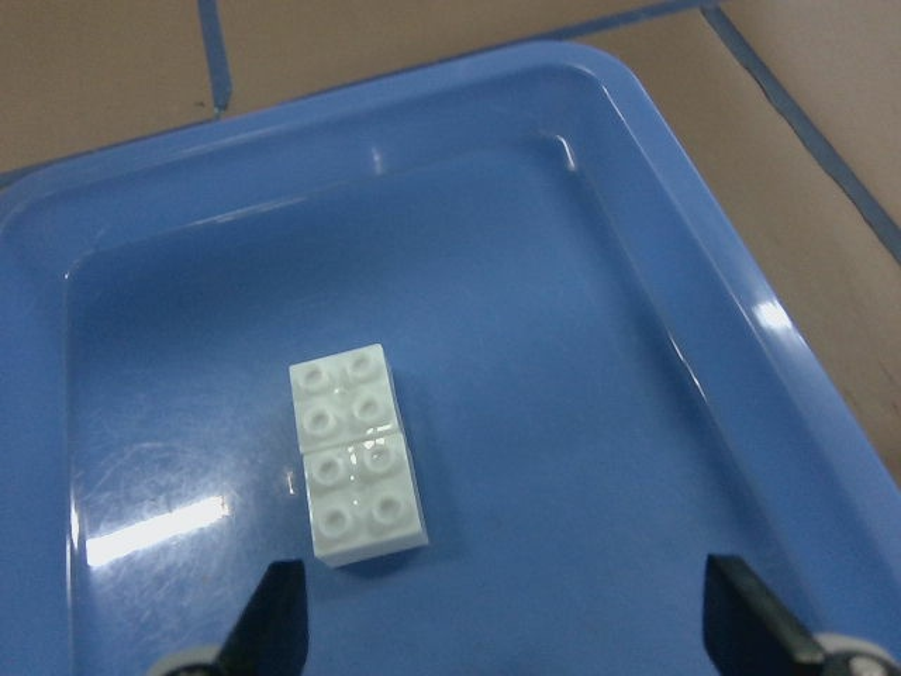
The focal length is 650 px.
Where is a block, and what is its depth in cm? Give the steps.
Location: (363, 506)
Edges: (332, 355), (373, 555)
Apparent size = √((373 − 332)² + (555 − 355)²) = 204 px
Actual size ≈ 6.6 cm
Distance from the camera = focal length × actual size ÷ apparent size = 650 × 6.6 ÷ 204 = 21.0 cm
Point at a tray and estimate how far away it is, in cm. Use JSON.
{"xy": [621, 409], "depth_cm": 22.4}
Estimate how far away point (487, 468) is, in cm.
21.8
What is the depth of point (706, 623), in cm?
14.6
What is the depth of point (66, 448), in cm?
23.2
